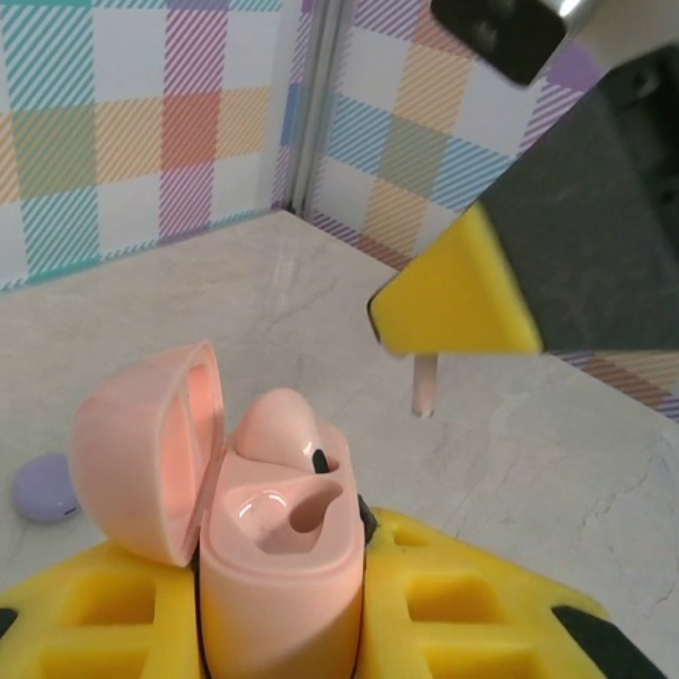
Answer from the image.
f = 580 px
toward the purple disc, the camera-relative depth direction for the earbud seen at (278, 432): farther
the way the purple disc has to move sideways to be horizontally centred in the shot: right.
With respect to the pink charging case seen at (275, 528), the purple disc is positioned to the left in the frame.
versus the pink charging case seen at (275, 528), the purple disc in camera depth: farther
The side of the image the earbud must move toward to reach the purple disc is the left.
